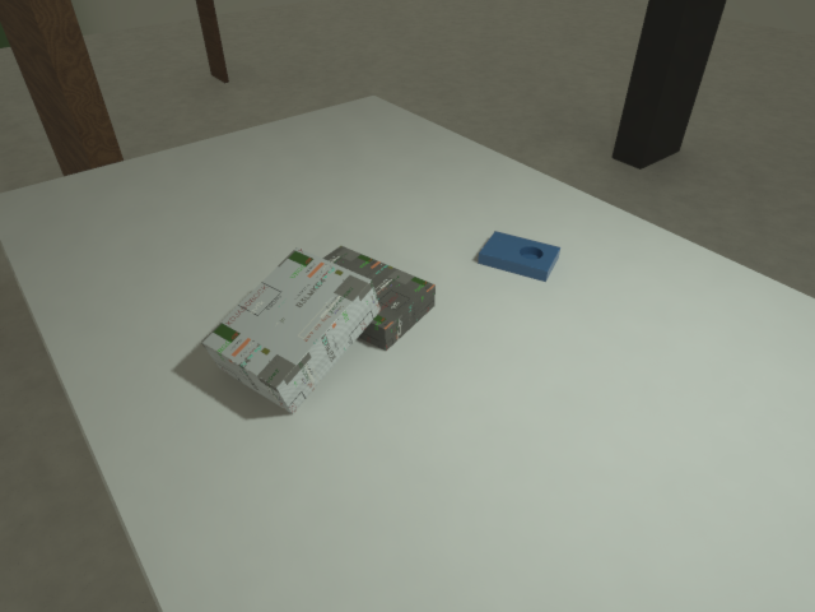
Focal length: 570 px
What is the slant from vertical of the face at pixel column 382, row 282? Approximately 90°
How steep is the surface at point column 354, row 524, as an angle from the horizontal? Approximately 0°
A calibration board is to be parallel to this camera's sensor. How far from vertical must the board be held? Approximately 39°
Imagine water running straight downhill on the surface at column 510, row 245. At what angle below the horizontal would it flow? Approximately 0°
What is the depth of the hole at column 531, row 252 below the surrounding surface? Approximately 10 mm
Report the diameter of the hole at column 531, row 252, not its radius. Approximately 25 mm
